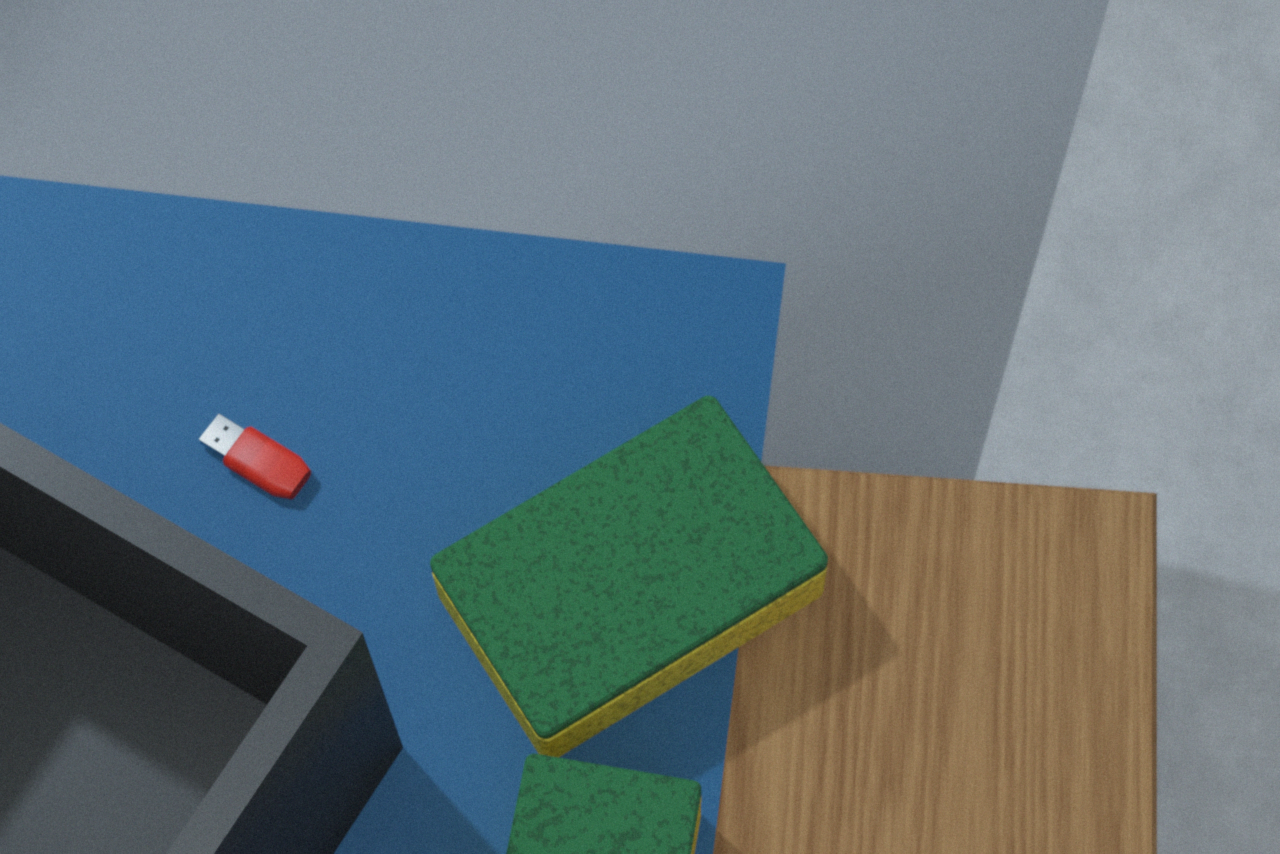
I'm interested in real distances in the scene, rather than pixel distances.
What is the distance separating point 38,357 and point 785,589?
287 mm

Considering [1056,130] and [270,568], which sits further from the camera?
[1056,130]

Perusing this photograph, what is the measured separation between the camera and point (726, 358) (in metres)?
0.91

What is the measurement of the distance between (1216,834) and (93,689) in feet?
3.58

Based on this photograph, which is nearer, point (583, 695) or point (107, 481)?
point (583, 695)

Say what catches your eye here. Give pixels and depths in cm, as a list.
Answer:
- plug [257, 458]: 89.0 cm

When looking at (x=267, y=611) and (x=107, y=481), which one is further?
(x=107, y=481)

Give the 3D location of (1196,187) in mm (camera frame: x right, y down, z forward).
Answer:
(431, -186, 1965)

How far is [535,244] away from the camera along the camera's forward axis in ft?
3.05

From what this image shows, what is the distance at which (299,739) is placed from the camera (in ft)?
2.43

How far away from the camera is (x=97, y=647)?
868mm

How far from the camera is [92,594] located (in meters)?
0.86

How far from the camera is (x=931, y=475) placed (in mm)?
1743

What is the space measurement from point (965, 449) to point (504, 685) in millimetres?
902

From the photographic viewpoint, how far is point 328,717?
0.76 metres

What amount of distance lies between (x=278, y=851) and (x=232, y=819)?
0.06 metres

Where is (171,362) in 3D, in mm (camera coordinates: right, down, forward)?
(-169, -23, 914)

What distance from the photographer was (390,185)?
142.3cm
